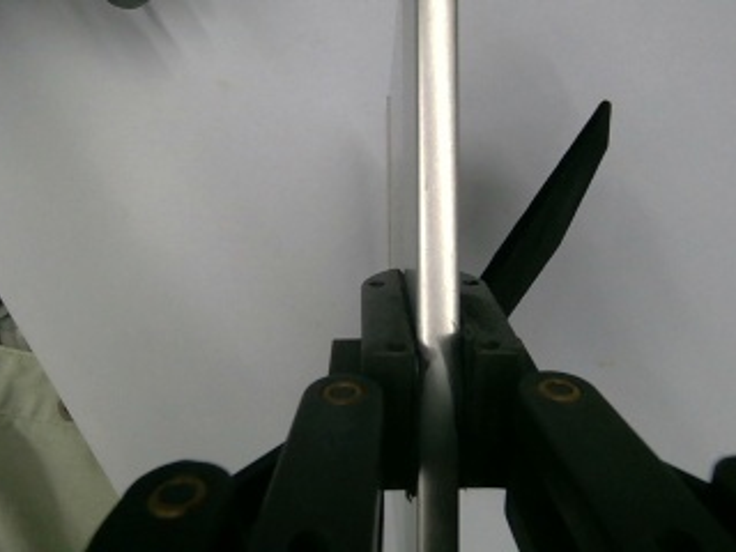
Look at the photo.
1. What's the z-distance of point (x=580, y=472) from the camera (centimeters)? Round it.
approx. 5 centimeters
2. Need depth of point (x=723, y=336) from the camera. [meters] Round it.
approx. 0.25 meters
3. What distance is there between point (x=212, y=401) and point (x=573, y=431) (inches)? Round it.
approx. 9 inches
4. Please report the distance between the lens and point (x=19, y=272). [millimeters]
approx. 272 millimeters
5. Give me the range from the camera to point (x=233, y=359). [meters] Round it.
approx. 0.27 meters
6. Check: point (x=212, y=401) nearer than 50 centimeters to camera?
yep
